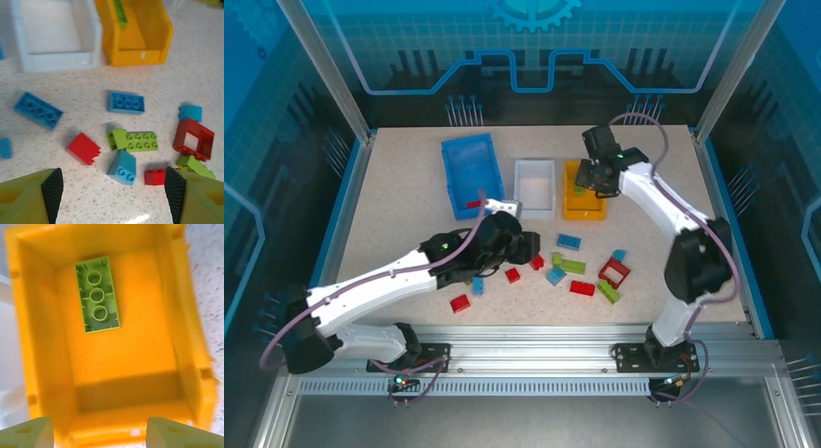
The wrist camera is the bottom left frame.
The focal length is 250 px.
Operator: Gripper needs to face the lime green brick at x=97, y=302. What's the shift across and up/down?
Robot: Move the gripper 0.0 cm to the left and 0.6 cm up.
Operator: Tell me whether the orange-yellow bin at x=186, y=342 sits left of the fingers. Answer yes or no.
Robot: No.
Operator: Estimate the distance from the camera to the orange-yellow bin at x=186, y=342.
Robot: I'd estimate 16.1 cm.
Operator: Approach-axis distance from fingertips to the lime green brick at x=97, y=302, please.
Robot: I'd say 13.7 cm.
